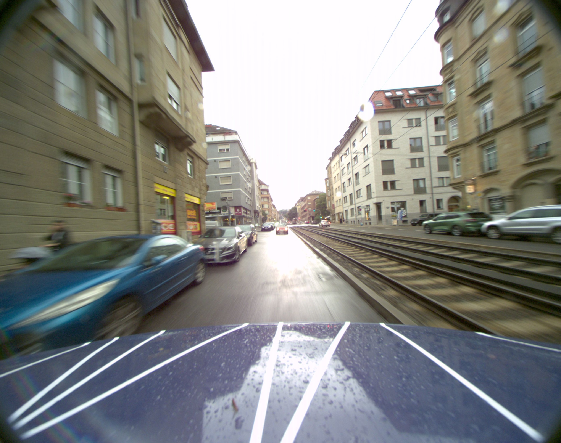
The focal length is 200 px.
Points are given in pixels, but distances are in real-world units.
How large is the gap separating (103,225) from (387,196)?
3580 centimetres

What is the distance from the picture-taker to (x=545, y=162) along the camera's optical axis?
11.9m

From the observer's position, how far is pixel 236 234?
8.72 m

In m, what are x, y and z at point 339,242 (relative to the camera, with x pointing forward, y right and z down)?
(13.57, 4.02, 1.32)

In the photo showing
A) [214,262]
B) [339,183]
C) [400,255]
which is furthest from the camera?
[339,183]

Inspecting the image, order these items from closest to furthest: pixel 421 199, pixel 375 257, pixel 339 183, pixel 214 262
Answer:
pixel 214 262 < pixel 375 257 < pixel 421 199 < pixel 339 183

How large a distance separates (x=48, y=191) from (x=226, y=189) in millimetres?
28480

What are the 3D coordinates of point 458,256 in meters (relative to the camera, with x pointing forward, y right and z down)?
(7.52, 6.74, 1.26)

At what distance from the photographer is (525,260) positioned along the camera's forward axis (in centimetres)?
603

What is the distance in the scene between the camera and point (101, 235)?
24.3 ft

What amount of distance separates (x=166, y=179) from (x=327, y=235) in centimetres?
1478

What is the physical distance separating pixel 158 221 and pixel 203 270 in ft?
25.3

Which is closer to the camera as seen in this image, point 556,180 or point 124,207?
point 124,207

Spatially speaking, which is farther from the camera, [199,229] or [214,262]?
[199,229]

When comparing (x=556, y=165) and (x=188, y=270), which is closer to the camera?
(x=188, y=270)

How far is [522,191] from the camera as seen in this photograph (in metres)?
13.6

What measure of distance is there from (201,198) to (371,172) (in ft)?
96.4

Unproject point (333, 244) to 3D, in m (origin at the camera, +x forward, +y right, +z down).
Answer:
(13.50, 3.53, 1.43)

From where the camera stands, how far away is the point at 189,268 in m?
4.51

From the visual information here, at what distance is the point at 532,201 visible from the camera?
43.1 ft

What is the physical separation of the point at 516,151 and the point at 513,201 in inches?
137

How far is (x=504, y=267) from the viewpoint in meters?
5.93

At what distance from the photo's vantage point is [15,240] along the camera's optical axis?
16.3 ft
